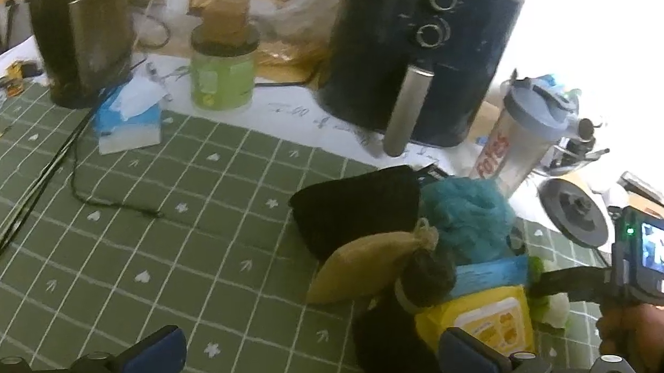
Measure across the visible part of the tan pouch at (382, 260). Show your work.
Actual size ≈ 12.1 cm
Edge pixels: (311, 283), (435, 244)
Size in the image = sqrt((435 - 311)^2 + (283 - 244)^2) = 130 px
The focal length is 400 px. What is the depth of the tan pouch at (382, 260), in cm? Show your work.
Depth = focal length * actual size / size in the image = 400 * 12.1 / 130 = 37.2 cm
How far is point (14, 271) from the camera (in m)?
0.336
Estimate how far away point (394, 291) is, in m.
0.375
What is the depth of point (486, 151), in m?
0.484
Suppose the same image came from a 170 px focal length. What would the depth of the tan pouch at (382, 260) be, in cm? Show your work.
Depth = focal length * actual size / size in the image = 170 * 12.1 / 130 = 15.8 cm
